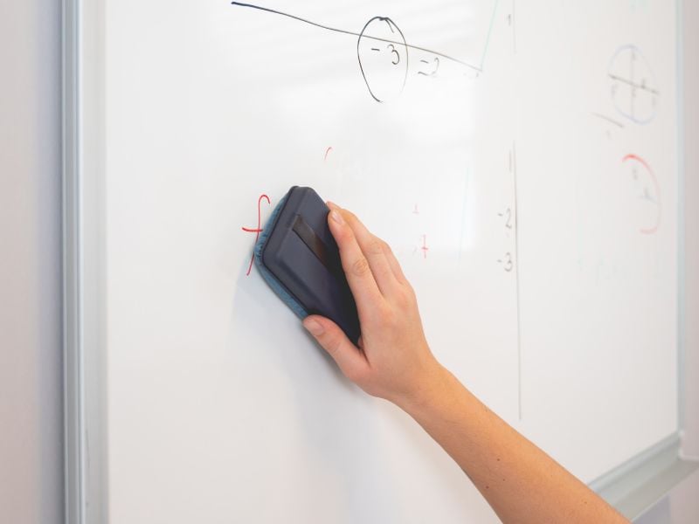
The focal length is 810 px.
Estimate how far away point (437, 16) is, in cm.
77.5
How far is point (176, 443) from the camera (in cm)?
59.2
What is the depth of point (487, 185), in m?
0.84
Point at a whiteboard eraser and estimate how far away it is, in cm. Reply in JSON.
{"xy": [306, 261], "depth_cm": 63.3}
